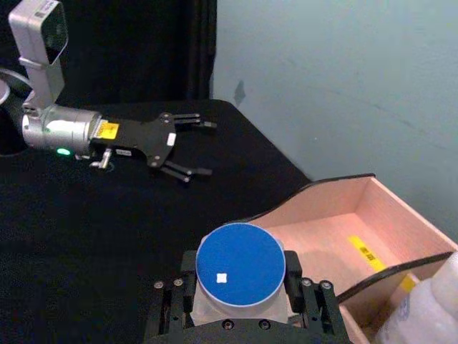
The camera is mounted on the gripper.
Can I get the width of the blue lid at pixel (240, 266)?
4.5 centimeters
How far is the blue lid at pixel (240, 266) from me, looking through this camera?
14.3 centimeters
